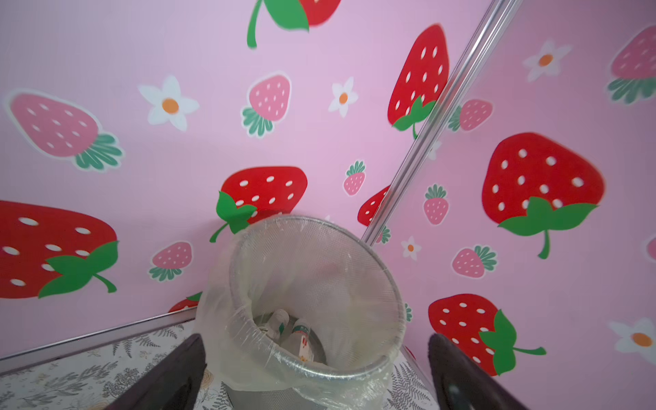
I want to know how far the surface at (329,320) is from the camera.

It's roughly 442 millimeters from the lens.

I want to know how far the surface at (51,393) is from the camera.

It's roughly 352 millimeters from the lens.

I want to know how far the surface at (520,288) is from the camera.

It's roughly 459 millimeters from the lens.

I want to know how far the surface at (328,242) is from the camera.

It's roughly 402 millimeters from the lens.

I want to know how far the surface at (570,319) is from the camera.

It's roughly 409 millimeters from the lens.

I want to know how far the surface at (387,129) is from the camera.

It's roughly 527 millimeters from the lens.

